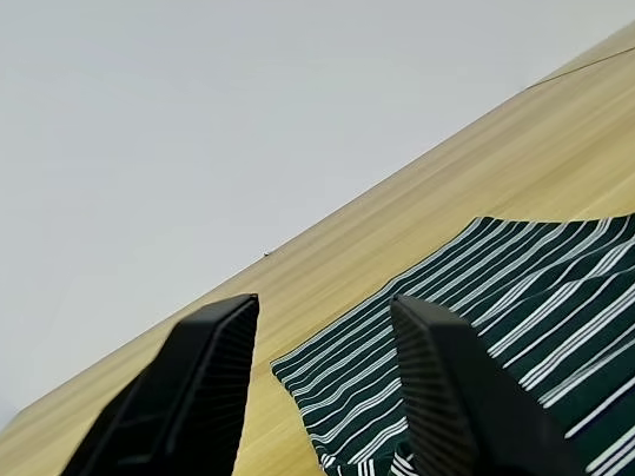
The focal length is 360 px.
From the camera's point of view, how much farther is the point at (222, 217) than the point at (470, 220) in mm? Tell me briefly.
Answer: By about 284 millimetres.
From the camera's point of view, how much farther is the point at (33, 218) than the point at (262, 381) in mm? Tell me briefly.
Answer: By about 306 millimetres.
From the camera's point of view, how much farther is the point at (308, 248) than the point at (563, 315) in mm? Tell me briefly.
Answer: By about 439 millimetres.
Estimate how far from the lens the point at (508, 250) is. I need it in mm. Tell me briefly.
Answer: I'd say 346 millimetres.
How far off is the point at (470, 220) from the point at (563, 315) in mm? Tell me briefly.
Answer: Roughly 225 millimetres in a straight line.
